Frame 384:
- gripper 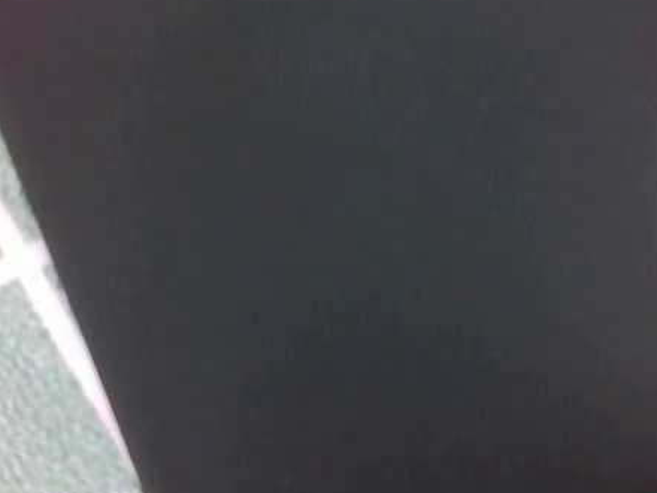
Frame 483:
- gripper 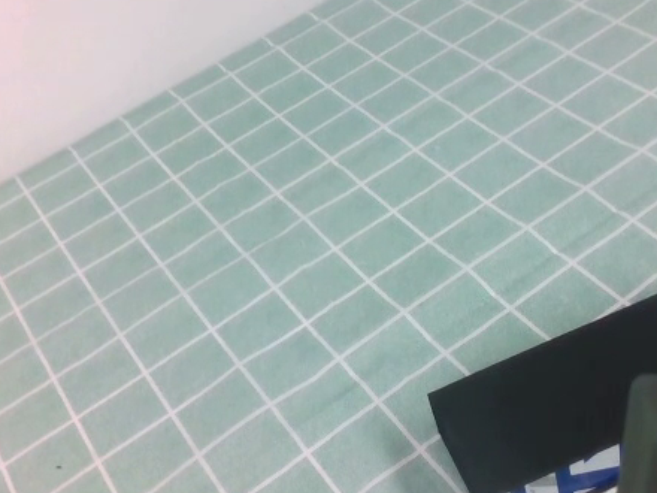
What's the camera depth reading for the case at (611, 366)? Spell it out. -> Forty-one centimetres.
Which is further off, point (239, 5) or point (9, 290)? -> Point (239, 5).
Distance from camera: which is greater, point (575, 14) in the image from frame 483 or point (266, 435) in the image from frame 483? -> Point (575, 14) in the image from frame 483.
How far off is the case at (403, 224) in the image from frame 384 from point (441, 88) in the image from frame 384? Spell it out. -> Two centimetres.
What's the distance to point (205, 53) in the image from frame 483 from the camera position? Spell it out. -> Seventy-two centimetres.
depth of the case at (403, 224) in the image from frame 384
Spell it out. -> Eleven centimetres.
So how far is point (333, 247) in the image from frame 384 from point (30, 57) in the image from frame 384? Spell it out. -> Four centimetres.
